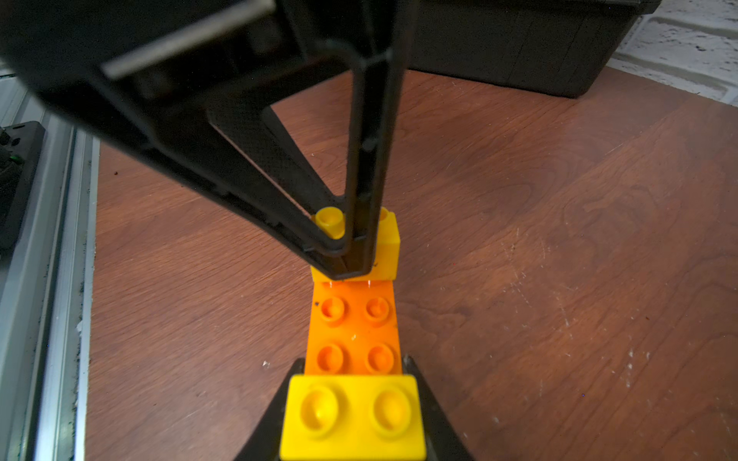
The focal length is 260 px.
Question: Could you estimate how far the top orange brick at (353, 331) is from the camera?
A. 0.059 m
B. 0.039 m
C. 0.087 m
Answer: C

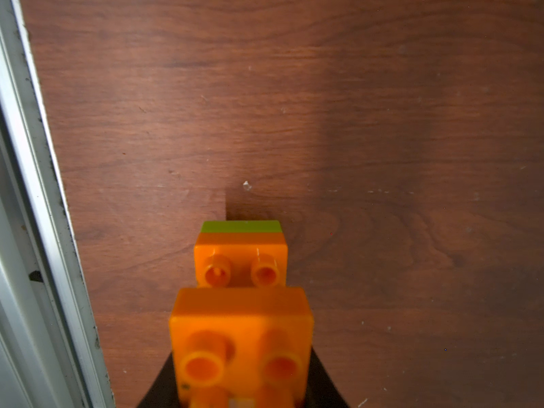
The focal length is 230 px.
Question: Could you estimate how far the aluminium rail at (17, 212) is from the camera?
A. 0.105 m
B. 0.074 m
Answer: A

